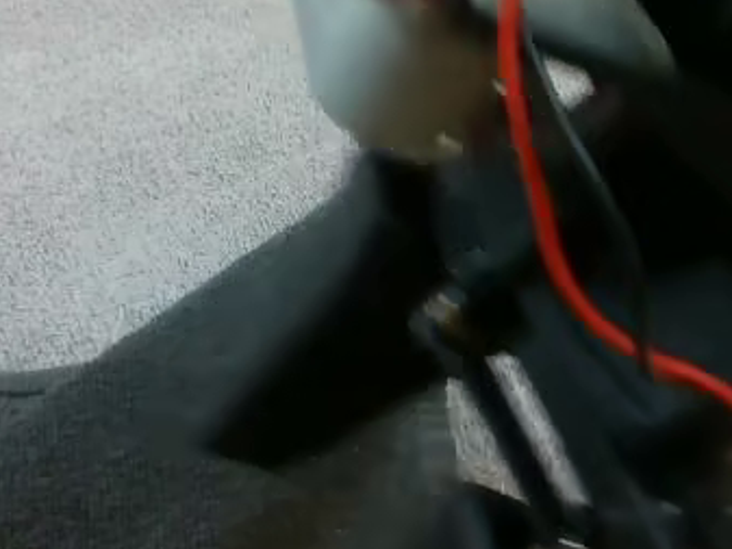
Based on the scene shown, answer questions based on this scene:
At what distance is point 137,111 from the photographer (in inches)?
17.96

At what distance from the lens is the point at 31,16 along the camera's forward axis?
467mm

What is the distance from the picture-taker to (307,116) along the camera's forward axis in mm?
474

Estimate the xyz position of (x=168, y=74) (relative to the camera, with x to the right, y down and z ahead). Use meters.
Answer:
(-0.068, -0.069, 0.468)

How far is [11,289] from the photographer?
0.409 m

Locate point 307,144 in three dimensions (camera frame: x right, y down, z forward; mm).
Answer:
(-20, -46, 466)

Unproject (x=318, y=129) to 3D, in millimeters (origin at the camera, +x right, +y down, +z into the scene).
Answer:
(-17, -52, 472)

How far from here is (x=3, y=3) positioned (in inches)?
18.39

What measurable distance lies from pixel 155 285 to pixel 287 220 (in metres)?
0.050

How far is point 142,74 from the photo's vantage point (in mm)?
466

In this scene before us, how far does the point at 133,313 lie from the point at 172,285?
1.6cm

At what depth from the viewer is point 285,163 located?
459mm

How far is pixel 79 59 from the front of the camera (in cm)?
46.3

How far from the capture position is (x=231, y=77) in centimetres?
47.5
